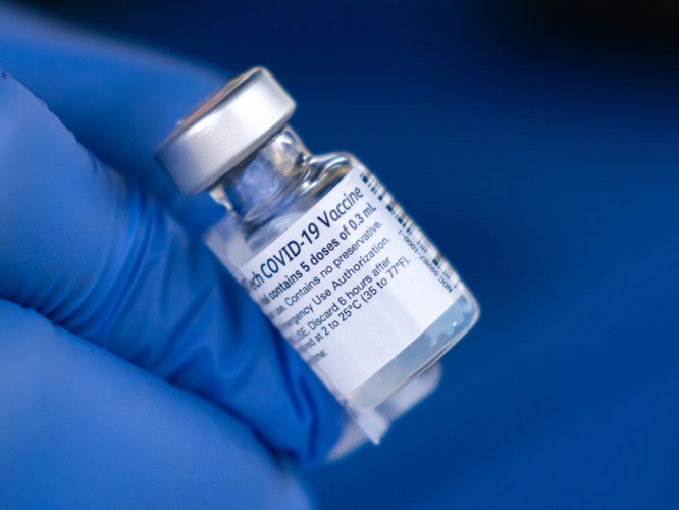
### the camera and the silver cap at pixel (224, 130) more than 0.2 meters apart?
nope

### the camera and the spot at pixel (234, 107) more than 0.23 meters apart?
nope

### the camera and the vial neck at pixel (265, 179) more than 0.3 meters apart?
nope

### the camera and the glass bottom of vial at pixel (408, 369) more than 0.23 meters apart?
nope

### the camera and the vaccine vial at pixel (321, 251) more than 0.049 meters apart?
yep

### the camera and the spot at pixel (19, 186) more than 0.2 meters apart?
nope

